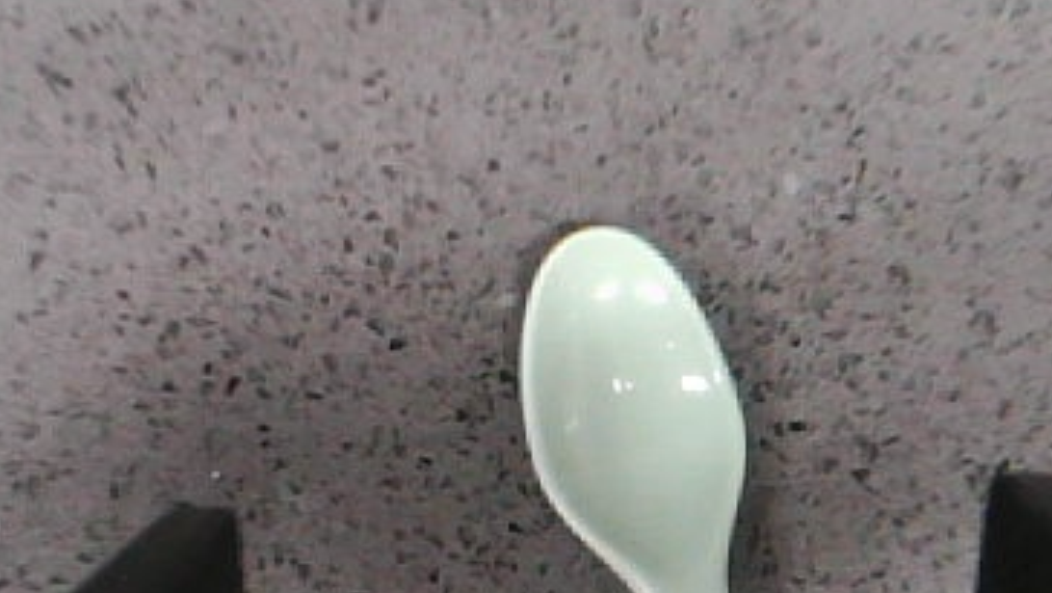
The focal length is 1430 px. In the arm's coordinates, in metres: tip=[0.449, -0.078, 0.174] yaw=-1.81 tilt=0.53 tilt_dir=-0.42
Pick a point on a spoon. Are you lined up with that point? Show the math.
Spoon: pixel (625, 386)
Going straight down, the gripper lands at: (514, 512)
Gap right in the picture ~ 0.017 m
Gap up in the picture ~ 0.020 m
Picture right, in the arm's axes = (cos(yaw), sin(yaw)) = (cos(-1.81), sin(-1.81)) = (-0.237, -0.972)
Picture up, in the arm's axes = (-sin(yaw), cos(yaw)) = (0.972, -0.237)
Move = gap right * picture right + gap up * picture up = 0.017 * (-0.237, -0.972) + 0.020 * (0.972, -0.237) = (0.015, -0.021) m
Target = tip + move = (0.449, -0.078) + (0.015, -0.021) = (0.464, -0.099) m
Length of the move = sqrt(0.015**2 + (-0.021)**2) = 0.026 m
Lined up (within 0.02 m)? 0.026 >= 0.02, so no
